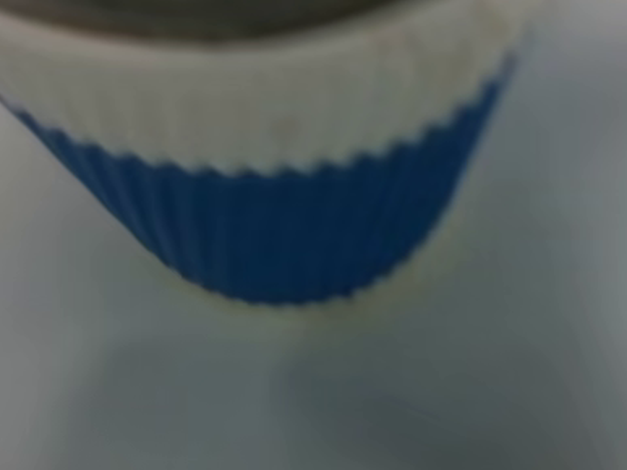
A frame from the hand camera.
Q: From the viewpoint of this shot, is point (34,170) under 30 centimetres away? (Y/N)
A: Y
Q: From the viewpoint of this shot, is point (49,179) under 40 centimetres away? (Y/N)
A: Y
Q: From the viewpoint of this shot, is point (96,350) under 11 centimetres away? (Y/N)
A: N
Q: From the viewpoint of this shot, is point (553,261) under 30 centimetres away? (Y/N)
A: Y
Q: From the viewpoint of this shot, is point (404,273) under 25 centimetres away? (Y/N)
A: Y
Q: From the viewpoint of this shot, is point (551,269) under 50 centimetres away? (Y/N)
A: Y
